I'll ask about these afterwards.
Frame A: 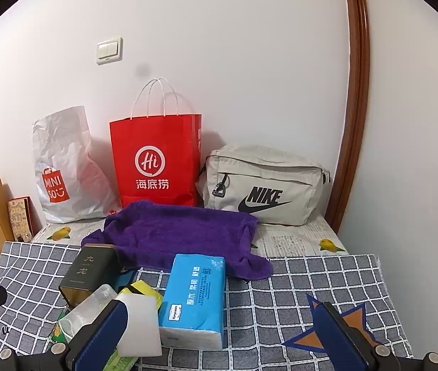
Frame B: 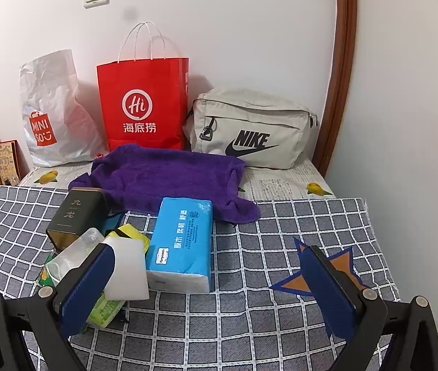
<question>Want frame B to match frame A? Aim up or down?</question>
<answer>Up.</answer>
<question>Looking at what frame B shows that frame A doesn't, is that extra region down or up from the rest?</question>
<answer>Down.</answer>
